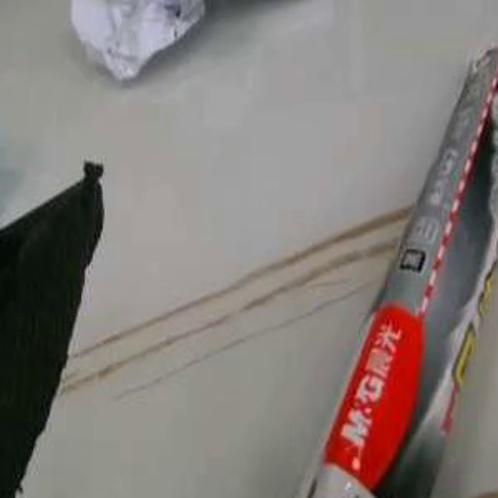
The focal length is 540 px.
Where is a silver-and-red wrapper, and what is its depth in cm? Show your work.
Location: (437, 316)
Endpoints: (389, 270), (484, 308)
Size in pixels = sqrt((484 - 389)^2 + (308 - 270)^2) = 102 px
Physical size: about 3.1 cm
Depth = focal length * physical size / size in pixels = 540 * 3.1 / 102 = 16.4 cm
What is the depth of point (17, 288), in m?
0.09
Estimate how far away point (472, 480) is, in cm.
14.8
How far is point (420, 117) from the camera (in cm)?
24.7
